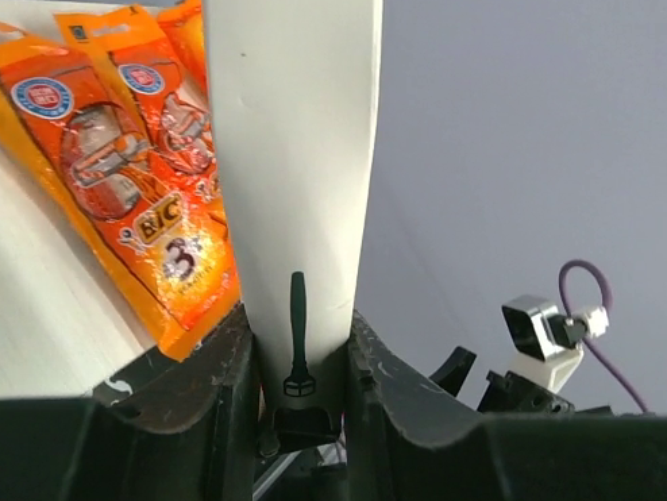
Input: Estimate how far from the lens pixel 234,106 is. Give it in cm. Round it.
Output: 10 centimetres
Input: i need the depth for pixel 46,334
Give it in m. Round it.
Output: 0.22 metres
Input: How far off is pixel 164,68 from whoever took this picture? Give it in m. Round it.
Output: 0.31 metres
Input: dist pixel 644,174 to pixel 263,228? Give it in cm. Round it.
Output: 72 centimetres
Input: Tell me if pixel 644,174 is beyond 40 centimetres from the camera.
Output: yep
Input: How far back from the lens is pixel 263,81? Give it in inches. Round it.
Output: 4 inches
